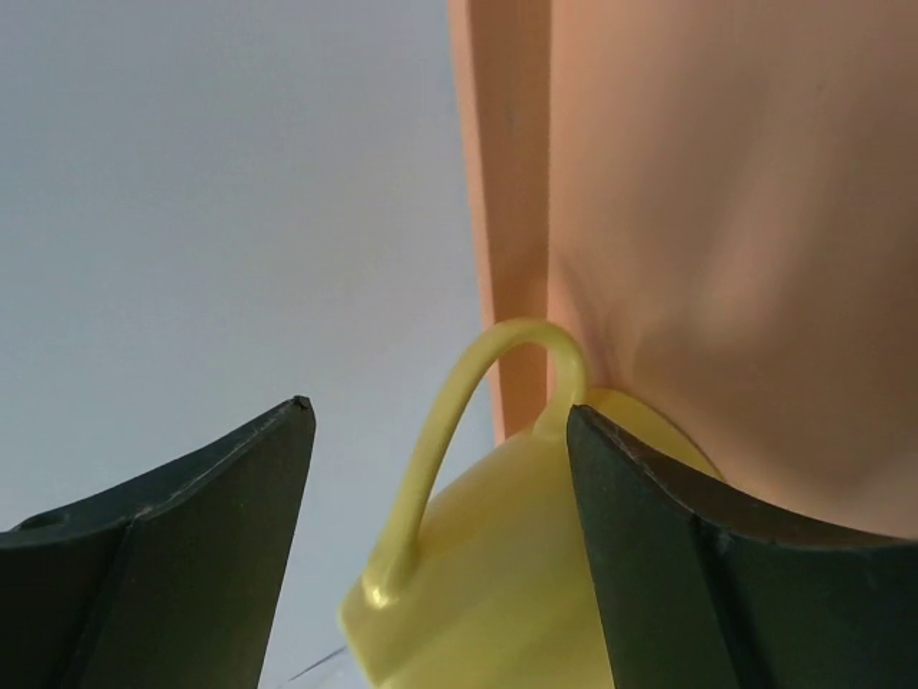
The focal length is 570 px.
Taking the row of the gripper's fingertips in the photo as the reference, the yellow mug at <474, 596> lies below it.
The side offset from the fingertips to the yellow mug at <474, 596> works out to 1.0 centimetres to the right.
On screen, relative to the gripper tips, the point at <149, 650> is lower.
